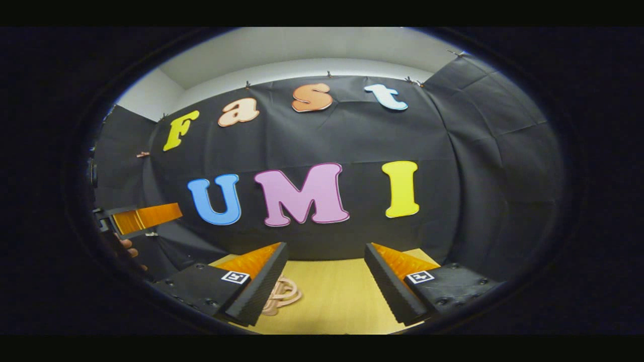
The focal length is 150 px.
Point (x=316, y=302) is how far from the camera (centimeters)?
41.1 centimeters

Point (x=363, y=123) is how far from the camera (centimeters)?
54.3 centimeters

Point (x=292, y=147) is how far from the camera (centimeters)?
56.6 centimeters

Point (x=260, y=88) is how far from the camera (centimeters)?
53.5 centimeters

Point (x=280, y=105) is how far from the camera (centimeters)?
54.9 centimeters

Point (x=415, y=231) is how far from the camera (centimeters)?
62.9 centimeters

